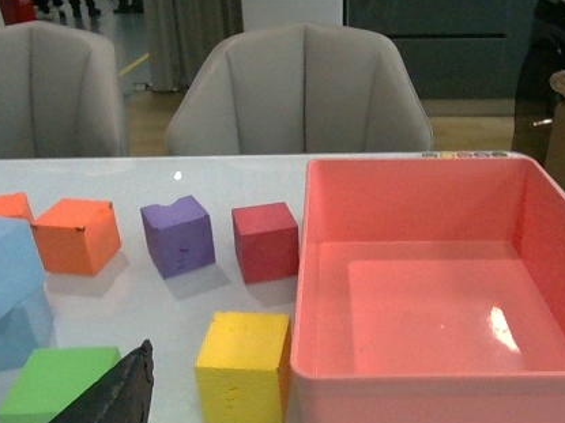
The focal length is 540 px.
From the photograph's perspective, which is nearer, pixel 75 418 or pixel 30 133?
pixel 75 418

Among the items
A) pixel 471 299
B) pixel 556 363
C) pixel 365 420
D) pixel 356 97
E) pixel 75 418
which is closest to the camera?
pixel 75 418

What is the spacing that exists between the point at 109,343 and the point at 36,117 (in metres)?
0.758

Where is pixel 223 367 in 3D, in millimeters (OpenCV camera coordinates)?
(-40, 108, 373)

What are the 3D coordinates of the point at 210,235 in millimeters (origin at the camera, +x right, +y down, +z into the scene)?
(-77, 27, 590)

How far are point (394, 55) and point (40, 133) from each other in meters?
0.715

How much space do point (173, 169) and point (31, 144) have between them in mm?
440

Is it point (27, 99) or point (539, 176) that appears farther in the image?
point (27, 99)

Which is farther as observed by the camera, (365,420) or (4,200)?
(4,200)

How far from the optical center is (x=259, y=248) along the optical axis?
1.812 ft

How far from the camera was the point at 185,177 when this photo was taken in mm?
827

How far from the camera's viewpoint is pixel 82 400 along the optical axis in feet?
0.273

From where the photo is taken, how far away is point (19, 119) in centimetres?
111.5

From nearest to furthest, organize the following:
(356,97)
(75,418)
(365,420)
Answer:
1. (75,418)
2. (365,420)
3. (356,97)

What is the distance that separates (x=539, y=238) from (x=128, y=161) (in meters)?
0.631

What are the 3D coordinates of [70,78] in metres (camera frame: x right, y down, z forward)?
(-0.405, -0.255, 1.065)

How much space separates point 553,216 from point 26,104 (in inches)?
39.37

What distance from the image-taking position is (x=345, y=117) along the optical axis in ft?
3.449

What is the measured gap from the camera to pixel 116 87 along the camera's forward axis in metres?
1.057

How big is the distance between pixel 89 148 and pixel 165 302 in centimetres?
58.6

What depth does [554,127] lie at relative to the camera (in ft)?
5.601

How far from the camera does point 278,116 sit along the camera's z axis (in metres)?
1.076

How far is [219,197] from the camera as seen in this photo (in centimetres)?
75.7
